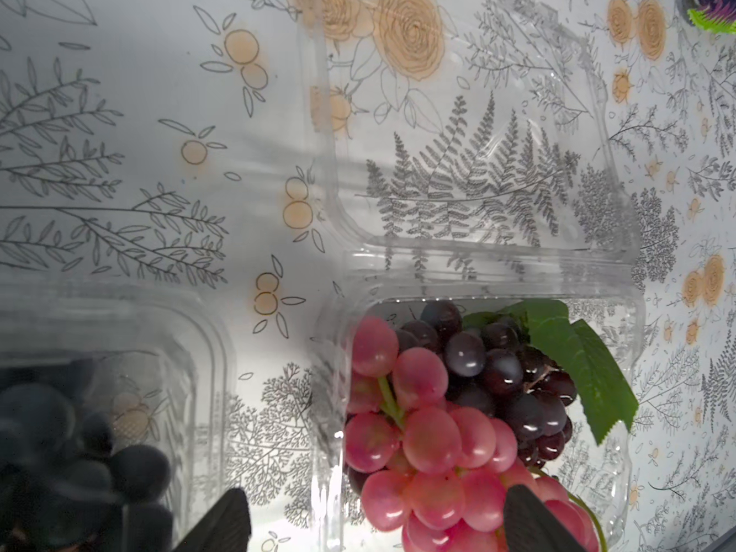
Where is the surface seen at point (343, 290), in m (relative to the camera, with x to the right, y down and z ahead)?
(-0.011, 0.006, 0.169)

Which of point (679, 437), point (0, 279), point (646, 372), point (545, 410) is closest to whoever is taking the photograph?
point (0, 279)

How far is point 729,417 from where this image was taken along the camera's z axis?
0.388 m

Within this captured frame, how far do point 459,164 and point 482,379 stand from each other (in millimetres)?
105

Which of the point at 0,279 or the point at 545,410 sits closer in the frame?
the point at 0,279

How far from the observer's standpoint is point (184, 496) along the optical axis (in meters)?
0.139

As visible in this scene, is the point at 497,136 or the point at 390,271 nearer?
the point at 390,271

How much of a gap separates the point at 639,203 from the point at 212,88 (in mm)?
297

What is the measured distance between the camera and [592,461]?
271 mm

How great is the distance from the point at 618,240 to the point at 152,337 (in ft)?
0.970

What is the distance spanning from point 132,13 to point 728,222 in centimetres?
48.2

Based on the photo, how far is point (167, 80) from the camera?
13.4 cm

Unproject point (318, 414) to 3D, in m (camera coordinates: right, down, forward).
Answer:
(-0.022, 0.059, 0.166)

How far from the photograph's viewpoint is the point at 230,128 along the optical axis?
5.67 inches

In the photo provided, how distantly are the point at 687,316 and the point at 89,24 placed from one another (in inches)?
17.32

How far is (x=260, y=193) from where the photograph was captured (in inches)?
5.92

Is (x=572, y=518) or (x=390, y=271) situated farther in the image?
(x=390, y=271)

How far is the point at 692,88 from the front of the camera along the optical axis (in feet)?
1.005

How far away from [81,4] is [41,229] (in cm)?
6.8

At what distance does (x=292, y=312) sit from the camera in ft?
0.519

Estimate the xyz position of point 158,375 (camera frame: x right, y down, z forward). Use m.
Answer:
(-0.077, 0.034, 0.135)

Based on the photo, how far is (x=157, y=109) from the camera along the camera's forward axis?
13.3 centimetres

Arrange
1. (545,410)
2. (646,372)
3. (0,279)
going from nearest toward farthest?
(0,279)
(545,410)
(646,372)
